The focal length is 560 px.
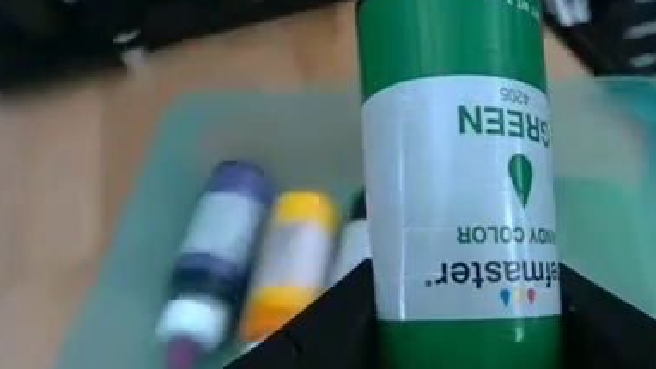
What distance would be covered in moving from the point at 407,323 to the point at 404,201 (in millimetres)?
18

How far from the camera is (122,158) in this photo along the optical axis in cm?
38.3

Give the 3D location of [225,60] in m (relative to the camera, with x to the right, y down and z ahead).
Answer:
(-0.075, -0.093, 0.434)

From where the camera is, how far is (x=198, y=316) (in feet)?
0.837

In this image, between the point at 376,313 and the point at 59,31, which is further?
the point at 59,31

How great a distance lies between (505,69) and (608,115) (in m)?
0.244

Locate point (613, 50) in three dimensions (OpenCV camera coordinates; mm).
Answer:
(203, -96, 372)

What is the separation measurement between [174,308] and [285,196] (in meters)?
0.073

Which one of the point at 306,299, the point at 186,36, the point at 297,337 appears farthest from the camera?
the point at 186,36

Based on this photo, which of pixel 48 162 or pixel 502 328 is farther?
pixel 48 162

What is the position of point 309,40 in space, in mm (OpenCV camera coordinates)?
(-12, -111, 434)

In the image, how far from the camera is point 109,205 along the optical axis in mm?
358

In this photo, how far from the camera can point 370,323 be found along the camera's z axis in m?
0.081

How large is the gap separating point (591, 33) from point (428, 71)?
1.174 ft

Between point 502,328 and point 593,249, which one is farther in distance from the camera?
point 593,249

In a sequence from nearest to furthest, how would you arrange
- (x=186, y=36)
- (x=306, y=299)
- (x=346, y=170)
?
(x=306, y=299) < (x=346, y=170) < (x=186, y=36)

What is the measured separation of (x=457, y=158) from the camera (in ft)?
0.270

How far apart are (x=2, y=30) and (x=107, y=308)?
0.253 m

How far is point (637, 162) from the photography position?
30.4 centimetres

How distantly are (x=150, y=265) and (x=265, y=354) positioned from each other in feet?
0.881

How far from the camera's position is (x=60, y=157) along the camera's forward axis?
0.394 metres

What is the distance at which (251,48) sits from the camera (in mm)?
439

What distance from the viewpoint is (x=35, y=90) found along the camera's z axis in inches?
17.62
